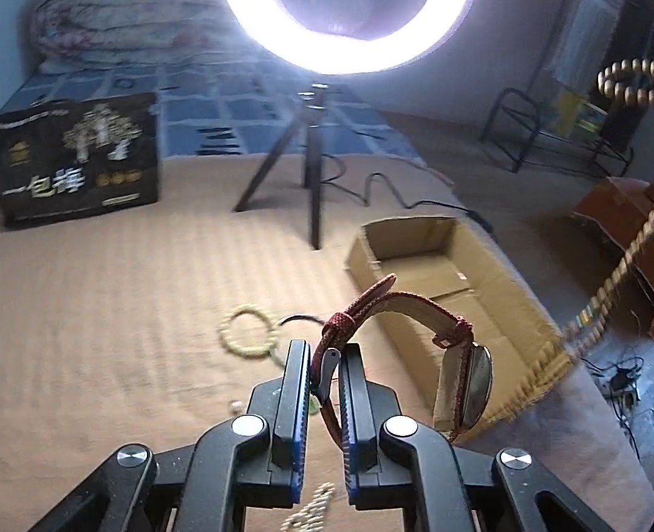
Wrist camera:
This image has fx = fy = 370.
### Which sits closer to the camera, the point at (308, 470) or the point at (383, 361), in this frame? Tell me briefly.
The nearer one is the point at (308, 470).

### Is the point at (229, 278) less than 60 centimeters away from where the picture was taken?
Yes.

### Determine the distance from the point at (418, 211) to the point at (308, 470). Tell me briefly.
I'd say 44.9 centimeters.

### Tell me how far into the scene the point at (324, 453) sits, measured from the camera. Tell me briefly.
It's about 29.6 centimeters away.

### Which one is less deep in the scene, the point at (634, 204) or the point at (418, 211)? Tell me briefly.
Going with the point at (418, 211).

### In this image, is the point at (391, 269) over 20 centimeters away from the camera?
Yes.

### What's the straight distance from the point at (324, 453) over to the point at (391, 269)? Tell me briefly.
Somewhere around 25.2 centimeters.

